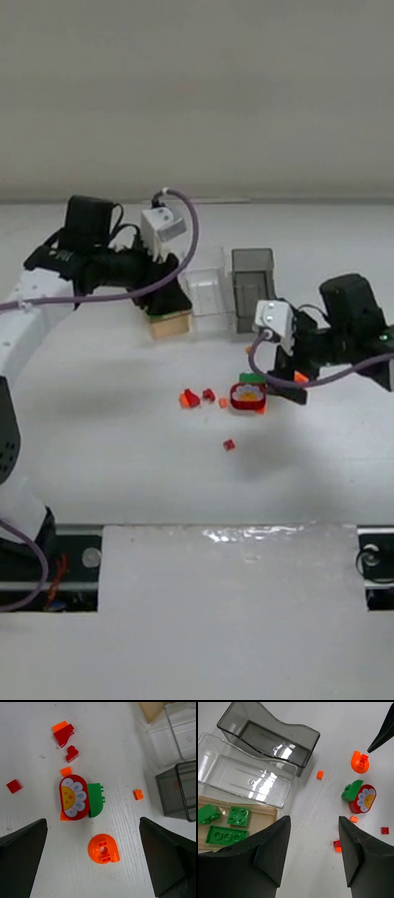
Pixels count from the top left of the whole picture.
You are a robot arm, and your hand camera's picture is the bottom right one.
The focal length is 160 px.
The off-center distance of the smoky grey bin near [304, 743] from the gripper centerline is 26mm left.
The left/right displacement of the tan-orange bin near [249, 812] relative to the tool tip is 123mm left.
